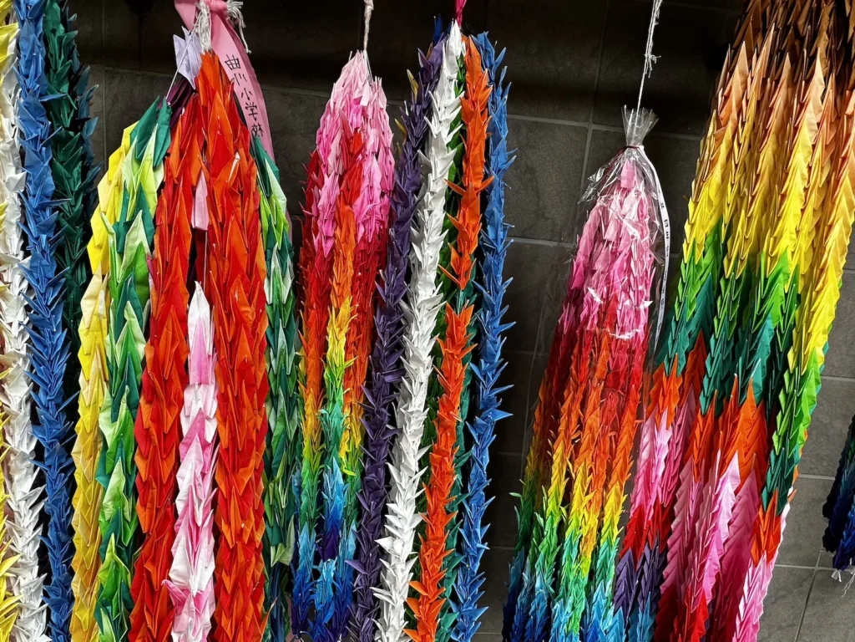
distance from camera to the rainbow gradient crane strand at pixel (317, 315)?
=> 104.5 cm
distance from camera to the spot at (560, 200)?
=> 129.2 cm
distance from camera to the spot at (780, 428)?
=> 106.1 cm
